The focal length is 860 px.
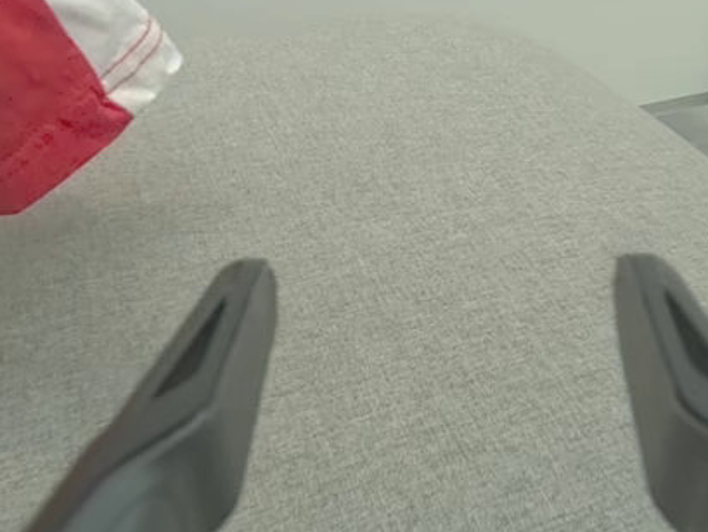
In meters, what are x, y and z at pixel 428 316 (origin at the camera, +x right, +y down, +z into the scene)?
(0.025, 0.017, 0.285)

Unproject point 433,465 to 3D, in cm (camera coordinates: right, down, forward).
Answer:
(2.3, 5.5, 24.0)

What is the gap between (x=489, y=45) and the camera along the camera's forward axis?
0.480 meters

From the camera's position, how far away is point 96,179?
0.350 metres

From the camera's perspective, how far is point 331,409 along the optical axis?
0.833 ft

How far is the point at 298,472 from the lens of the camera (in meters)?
0.238

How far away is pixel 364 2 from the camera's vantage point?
2.649ft

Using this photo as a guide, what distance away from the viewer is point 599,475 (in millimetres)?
236

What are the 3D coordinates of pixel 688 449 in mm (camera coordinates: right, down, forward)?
(33, 18, 83)

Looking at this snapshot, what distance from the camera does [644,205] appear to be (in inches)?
13.37

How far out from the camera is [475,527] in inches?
8.88

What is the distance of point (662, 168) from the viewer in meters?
0.365

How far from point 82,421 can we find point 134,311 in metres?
0.046
